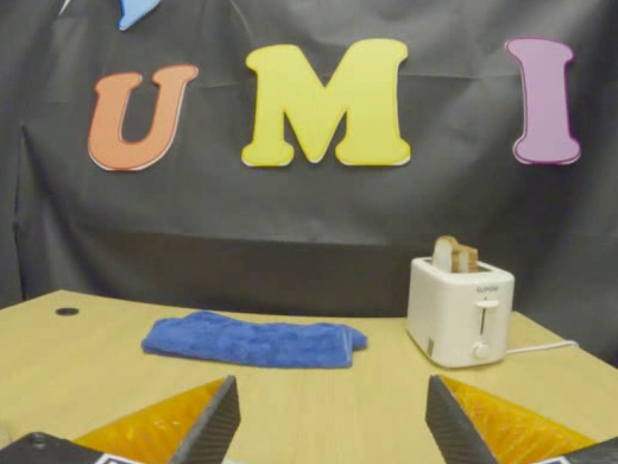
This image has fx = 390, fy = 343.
Comparing how far the point at (548, 386) and the point at (548, 345) are from the camera, the farther is the point at (548, 345).
In this image, the depth of the point at (245, 233) is roughly 803 mm.
Between the point at (404, 377) and the point at (18, 234), the more distant from the lens is the point at (18, 234).
From the point at (370, 437) to the point at (548, 386) it is 278 mm.
The distance between the lens and the point at (370, 437) is 369 mm.
The point at (490, 290) appears at a camera distance of 496 mm.
